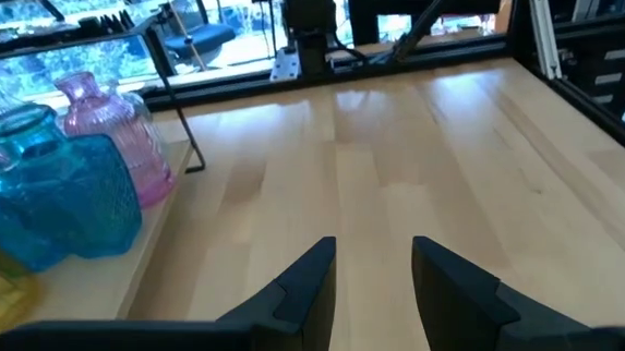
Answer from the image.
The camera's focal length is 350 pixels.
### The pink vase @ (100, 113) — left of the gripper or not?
Yes.

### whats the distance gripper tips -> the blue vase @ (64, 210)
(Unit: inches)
10.5 inches.

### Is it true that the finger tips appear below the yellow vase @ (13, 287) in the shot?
No.

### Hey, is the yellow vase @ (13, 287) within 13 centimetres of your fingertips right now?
No.

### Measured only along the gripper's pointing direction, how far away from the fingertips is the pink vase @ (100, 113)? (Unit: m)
0.216 metres.

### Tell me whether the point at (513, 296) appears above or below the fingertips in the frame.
Below.

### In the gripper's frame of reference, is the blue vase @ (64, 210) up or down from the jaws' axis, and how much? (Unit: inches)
Down by 2.0 inches.

